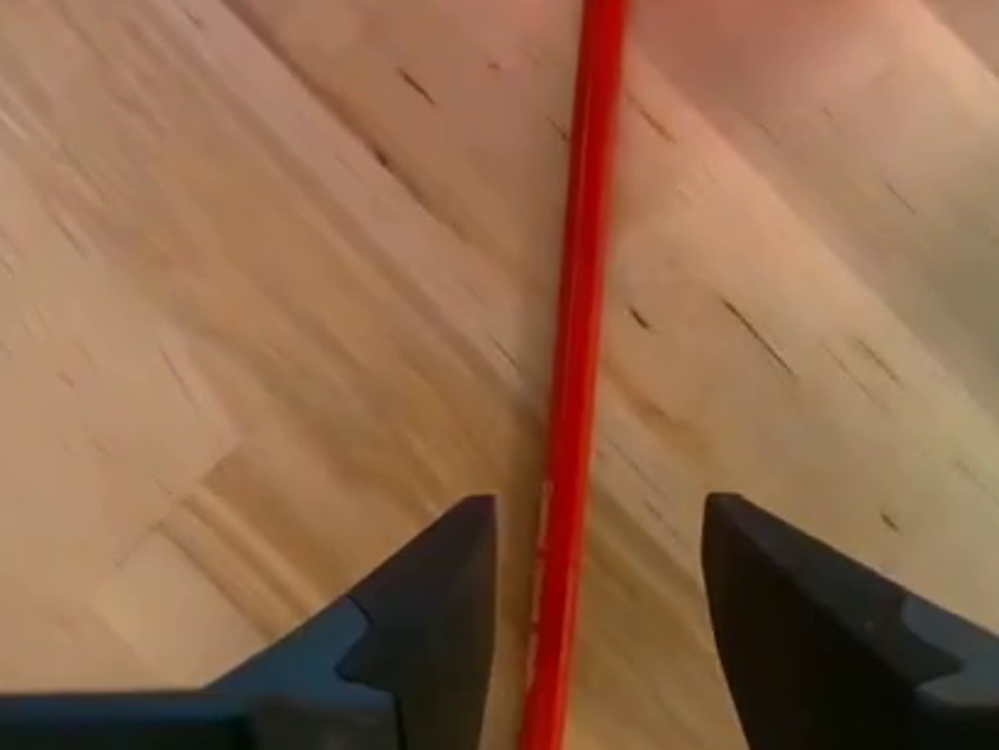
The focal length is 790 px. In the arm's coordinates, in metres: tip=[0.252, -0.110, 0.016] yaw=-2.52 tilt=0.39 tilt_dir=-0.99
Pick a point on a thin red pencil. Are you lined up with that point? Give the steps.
Thin red pencil: pixel (571, 415)
Going straight down, the gripper lands at: (595, 502)
Offset right in the image ≈ -0.004 m
Offset up in the image ≈ 0.015 m
Image right, in the arm's axes = (cos(yaw), sin(yaw)) = (cos(-2.52), sin(-2.52)) = (-0.813, -0.582)
Image up, in the arm's axes = (-sin(yaw), cos(yaw)) = (0.582, -0.813)
Move = offset right * image right + offset up * image up = -0.004 * (-0.813, -0.582) + 0.015 * (0.582, -0.813) = (0.012, -0.010) m
New position = tip + move = (0.252, -0.110) + (0.012, -0.010) = (0.264, -0.120) m
Length of the move = sqrt(0.012^2 + (-0.010)^2) = 0.016 m
Lined up (within 0.02 m)? 0.016 < 0.02, so yes
